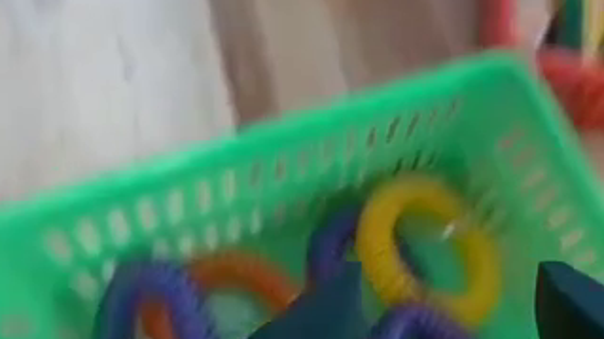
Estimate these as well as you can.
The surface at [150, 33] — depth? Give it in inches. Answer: about 9.1 inches
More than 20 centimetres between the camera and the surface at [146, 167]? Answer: no
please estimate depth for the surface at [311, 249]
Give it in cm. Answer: about 18.6 centimetres
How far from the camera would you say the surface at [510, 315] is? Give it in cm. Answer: about 19.8 centimetres
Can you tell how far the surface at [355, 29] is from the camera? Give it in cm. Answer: about 24.1 centimetres
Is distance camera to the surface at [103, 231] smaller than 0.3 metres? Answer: yes
